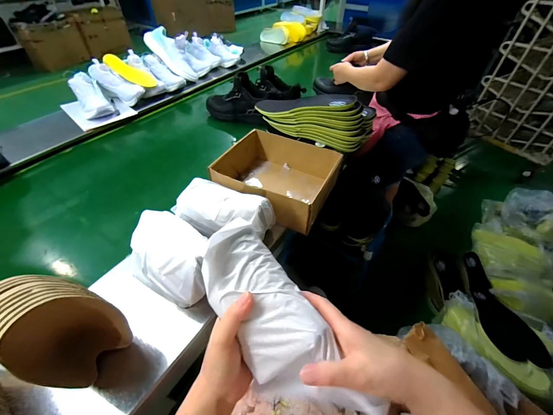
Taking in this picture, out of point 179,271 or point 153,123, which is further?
point 153,123

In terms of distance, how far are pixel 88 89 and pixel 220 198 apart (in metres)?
0.790

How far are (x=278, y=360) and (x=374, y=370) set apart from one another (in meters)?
0.097

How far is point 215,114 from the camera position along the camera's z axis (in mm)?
972

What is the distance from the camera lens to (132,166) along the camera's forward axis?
728 mm

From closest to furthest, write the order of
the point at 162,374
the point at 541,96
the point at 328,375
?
the point at 328,375 → the point at 162,374 → the point at 541,96

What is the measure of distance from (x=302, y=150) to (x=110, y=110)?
71.5cm

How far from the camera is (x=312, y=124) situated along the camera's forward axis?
0.669m

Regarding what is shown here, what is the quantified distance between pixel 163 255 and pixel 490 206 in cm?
172.9

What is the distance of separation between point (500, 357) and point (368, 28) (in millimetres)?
1689

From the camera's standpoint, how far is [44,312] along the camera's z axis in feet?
0.961

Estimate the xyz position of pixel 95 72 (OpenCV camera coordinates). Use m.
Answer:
(-0.653, -0.483, 0.917)

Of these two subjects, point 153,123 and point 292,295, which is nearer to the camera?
point 292,295

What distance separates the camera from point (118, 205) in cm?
67.0

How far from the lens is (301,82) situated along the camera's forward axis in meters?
1.625

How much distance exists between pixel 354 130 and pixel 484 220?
1262 mm

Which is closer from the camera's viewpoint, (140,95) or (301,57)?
(140,95)

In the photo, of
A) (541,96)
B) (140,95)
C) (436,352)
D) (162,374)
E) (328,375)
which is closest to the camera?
(328,375)

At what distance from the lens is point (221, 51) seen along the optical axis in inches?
50.03

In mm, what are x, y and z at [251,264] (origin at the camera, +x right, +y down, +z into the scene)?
(-31, 70, 309)

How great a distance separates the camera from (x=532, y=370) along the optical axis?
75.4cm

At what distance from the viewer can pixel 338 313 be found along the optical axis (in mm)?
288

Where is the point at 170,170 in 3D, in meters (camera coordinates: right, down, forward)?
(-0.311, -0.110, 0.748)
